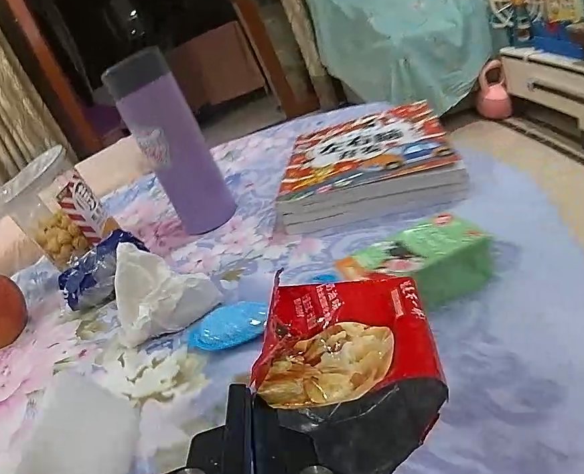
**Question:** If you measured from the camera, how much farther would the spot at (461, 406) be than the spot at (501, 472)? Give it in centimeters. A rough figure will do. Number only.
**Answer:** 3

